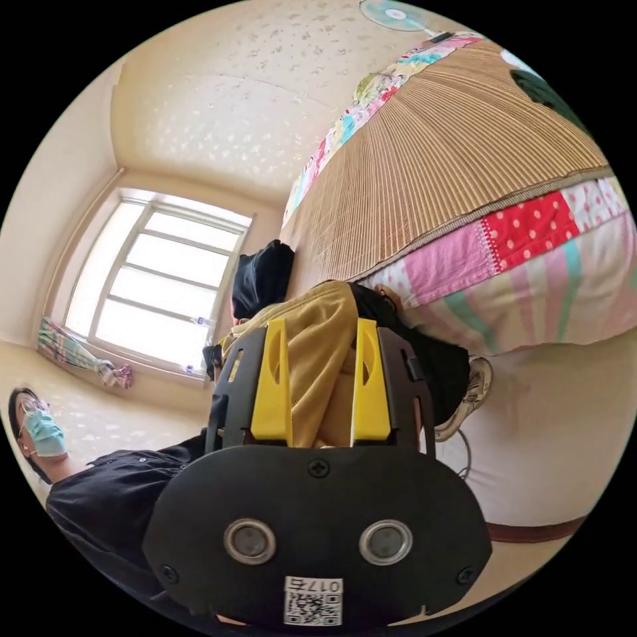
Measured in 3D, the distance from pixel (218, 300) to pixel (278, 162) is 1382 mm.
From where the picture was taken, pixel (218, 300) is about 1565 mm away.
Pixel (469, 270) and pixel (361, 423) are 186 mm apart.
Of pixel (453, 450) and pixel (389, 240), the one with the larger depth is pixel (453, 450).
